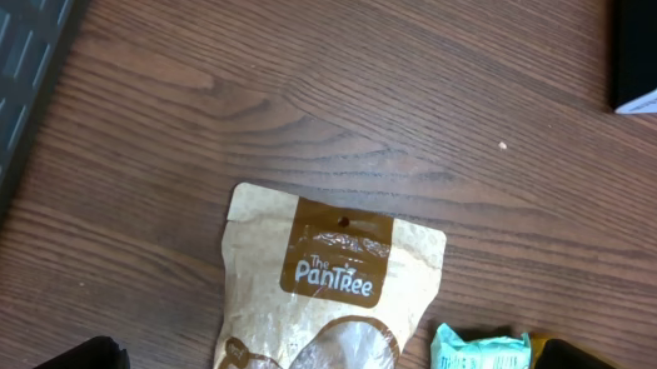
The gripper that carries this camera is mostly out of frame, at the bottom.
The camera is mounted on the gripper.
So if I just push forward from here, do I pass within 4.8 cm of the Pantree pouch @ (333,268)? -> no
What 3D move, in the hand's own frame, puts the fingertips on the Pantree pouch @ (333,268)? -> 1.0 cm right / 7.6 cm down / 15.7 cm forward
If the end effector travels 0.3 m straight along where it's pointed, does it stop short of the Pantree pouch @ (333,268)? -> no
